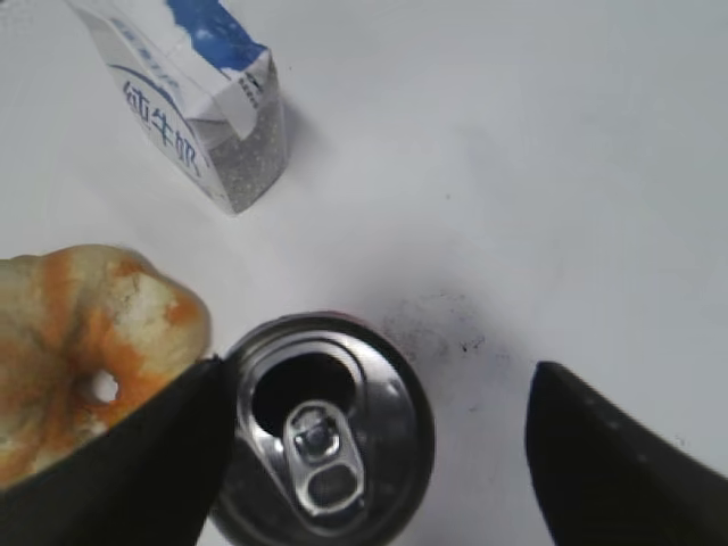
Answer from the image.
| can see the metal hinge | nope |
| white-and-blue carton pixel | 195,102 |
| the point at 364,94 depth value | 30.8 centimeters |
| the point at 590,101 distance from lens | 32.1 centimeters |
